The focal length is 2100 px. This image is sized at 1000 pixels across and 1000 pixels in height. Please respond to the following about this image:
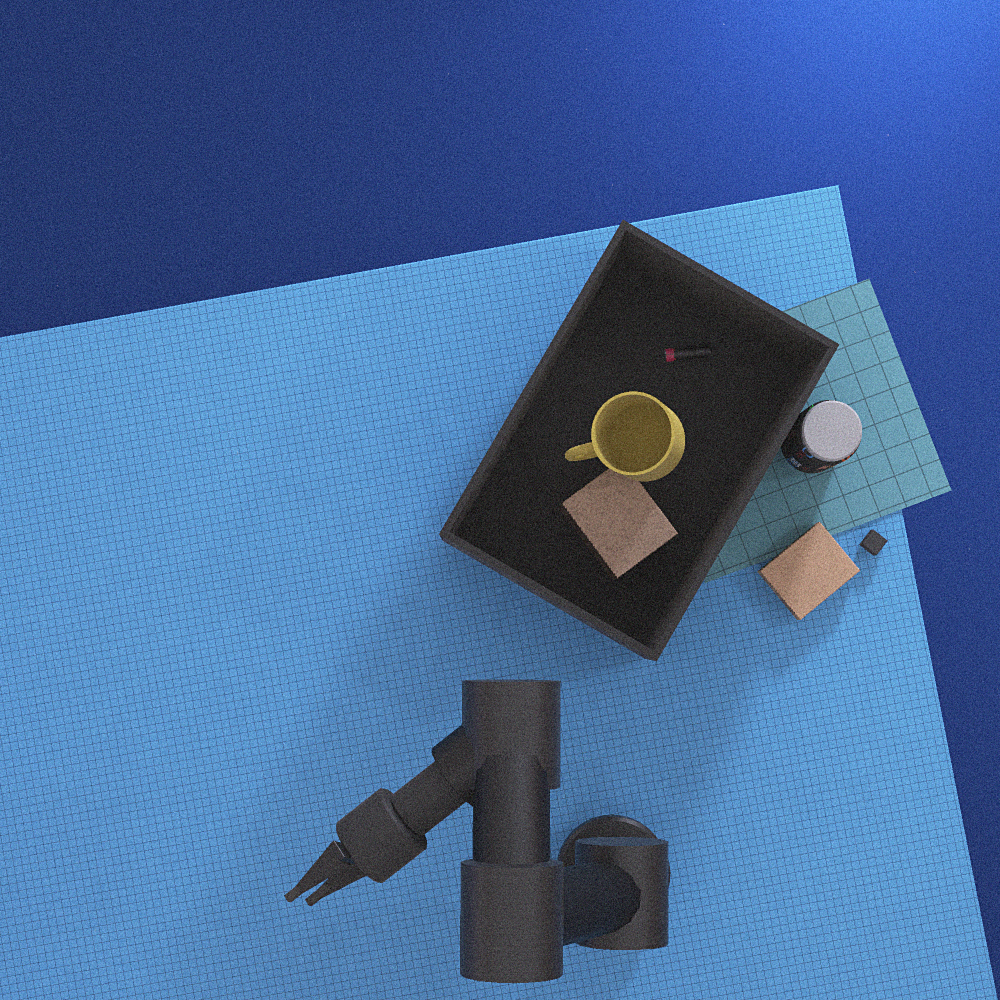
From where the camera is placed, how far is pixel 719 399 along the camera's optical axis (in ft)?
7.68

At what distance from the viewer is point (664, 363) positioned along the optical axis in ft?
7.69

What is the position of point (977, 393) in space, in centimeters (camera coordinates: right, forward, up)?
(67.5, 296.5, 15.1)

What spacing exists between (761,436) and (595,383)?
0.637ft

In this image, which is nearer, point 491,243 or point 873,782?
point 873,782

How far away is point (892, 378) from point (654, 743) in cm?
48.7

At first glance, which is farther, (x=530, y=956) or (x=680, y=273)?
(x=680, y=273)

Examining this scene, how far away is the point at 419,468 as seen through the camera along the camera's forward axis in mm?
2342

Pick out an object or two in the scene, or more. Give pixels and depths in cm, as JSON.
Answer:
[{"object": "battery", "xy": [687, 353], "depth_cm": 233.0}, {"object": "box", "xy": [808, 571], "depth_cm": 230.7}]

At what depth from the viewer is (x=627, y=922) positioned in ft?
6.81

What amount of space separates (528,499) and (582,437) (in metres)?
0.09

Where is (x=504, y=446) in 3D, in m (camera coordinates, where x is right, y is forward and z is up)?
(0.005, 2.294, 0.059)

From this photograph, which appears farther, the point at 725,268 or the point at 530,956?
the point at 725,268

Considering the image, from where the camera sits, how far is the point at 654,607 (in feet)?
7.63

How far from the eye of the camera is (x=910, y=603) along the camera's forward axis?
2.33 meters

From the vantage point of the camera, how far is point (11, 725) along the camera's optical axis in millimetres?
2324

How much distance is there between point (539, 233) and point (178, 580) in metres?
0.90

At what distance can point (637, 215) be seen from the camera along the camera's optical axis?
9.775ft
